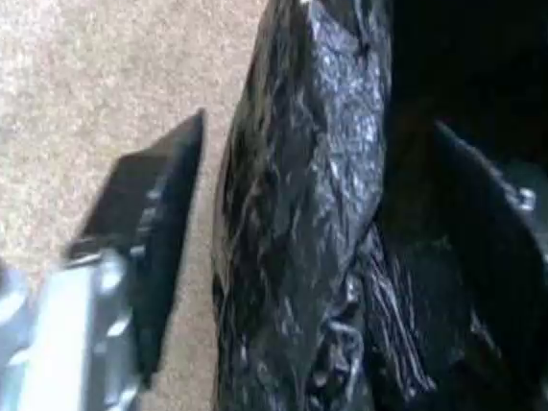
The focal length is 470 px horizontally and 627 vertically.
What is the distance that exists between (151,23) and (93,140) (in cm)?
8.0

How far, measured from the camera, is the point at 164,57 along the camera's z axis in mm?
344

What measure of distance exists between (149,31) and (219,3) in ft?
0.19

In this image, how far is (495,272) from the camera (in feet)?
0.33

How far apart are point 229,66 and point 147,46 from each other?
0.06 m

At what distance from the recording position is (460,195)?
113 mm

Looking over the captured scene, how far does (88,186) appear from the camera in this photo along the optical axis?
0.32m

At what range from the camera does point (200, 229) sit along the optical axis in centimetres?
33.1

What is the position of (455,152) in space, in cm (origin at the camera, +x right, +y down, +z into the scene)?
(4.4, -1.0, 11.4)

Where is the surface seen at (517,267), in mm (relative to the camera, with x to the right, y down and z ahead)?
(48, 9, 92)

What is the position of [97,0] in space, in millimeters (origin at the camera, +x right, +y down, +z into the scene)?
(-131, -114, 339)

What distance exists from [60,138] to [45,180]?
0.076 ft

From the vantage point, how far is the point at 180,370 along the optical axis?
0.31m

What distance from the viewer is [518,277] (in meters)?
0.09

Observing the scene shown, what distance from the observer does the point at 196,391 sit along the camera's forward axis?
311mm

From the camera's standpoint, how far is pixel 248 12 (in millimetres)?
365

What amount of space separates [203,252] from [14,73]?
160mm
